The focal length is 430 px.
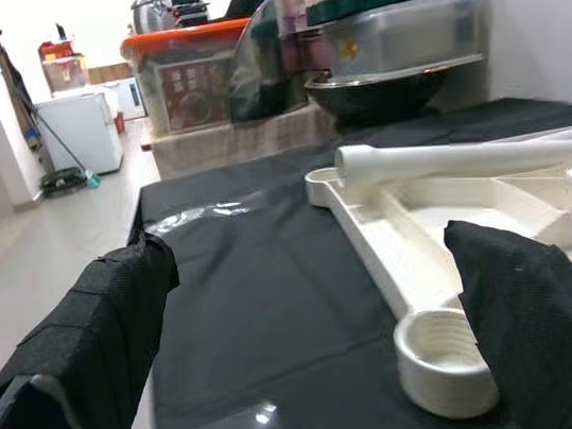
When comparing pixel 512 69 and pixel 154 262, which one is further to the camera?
pixel 512 69

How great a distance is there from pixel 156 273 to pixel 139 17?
187.0 cm

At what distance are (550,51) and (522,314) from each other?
0.972 metres

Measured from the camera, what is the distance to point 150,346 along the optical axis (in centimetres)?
9.2

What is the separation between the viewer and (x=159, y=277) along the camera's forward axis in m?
0.101

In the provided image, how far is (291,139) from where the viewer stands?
50.49 inches

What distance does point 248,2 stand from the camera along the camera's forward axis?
126.5 cm

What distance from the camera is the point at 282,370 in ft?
0.988

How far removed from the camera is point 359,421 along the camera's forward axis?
254mm

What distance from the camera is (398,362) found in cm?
26.8

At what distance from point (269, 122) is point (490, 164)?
0.842 m

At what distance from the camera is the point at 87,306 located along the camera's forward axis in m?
0.073

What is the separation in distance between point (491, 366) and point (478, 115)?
84.8cm

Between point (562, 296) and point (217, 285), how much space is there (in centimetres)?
36.6

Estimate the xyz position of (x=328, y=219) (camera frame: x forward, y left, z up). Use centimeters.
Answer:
(51.2, -4.9, -0.6)

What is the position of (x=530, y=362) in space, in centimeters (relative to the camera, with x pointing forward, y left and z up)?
(7.5, -4.2, -2.5)

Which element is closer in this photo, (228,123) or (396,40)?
(396,40)

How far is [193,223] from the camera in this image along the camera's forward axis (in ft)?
1.841

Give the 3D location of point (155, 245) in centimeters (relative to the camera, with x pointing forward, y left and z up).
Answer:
(10.4, 3.1, -0.7)

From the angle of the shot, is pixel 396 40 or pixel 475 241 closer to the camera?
pixel 475 241

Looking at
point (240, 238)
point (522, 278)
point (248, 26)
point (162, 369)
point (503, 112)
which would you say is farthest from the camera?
point (248, 26)

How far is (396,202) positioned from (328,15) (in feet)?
2.301

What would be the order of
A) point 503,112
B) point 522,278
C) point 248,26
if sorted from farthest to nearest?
point 248,26 → point 503,112 → point 522,278
